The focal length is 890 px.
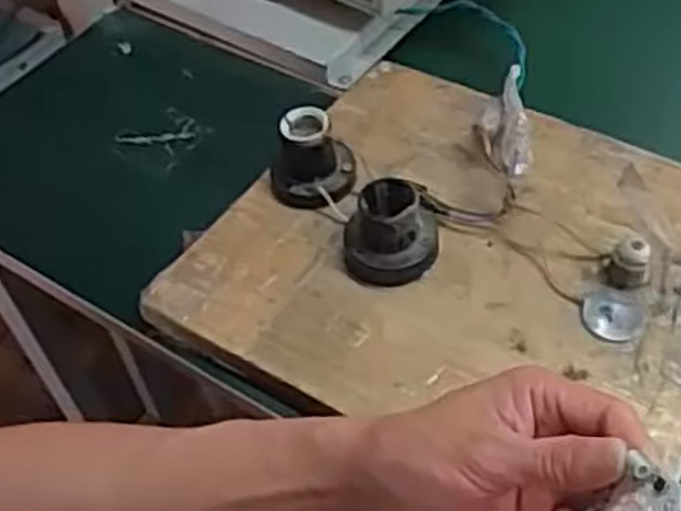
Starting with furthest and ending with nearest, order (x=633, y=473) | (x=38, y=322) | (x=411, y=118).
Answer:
1. (x=38, y=322)
2. (x=411, y=118)
3. (x=633, y=473)

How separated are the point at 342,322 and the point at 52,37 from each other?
17.01 inches

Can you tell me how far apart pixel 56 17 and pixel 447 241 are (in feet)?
1.593

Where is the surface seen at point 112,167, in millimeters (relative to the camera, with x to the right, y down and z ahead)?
(-174, -67, 689)

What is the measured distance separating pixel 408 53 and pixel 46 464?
1.365 ft

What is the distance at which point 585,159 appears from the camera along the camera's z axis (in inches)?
23.54

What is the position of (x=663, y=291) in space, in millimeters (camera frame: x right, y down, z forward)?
(194, 21, 525)

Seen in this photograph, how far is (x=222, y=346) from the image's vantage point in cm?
54.5

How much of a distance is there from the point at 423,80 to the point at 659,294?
0.256 metres

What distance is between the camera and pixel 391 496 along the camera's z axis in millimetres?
395

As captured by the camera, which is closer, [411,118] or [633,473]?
[633,473]

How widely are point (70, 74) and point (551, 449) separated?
1.864ft

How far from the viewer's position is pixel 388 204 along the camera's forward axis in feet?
1.755

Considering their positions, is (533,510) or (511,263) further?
(511,263)

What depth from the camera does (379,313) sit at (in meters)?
0.544

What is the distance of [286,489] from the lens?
414 mm

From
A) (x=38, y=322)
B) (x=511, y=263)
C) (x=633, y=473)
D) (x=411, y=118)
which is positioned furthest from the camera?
(x=38, y=322)

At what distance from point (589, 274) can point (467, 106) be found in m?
0.171

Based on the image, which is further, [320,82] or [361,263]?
[320,82]

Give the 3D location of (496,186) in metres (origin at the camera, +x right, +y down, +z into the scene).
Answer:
(0.104, -0.046, 0.591)

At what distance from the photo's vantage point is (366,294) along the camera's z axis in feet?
1.817

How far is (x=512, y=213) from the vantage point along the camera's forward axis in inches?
22.24

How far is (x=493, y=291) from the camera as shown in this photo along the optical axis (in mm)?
541
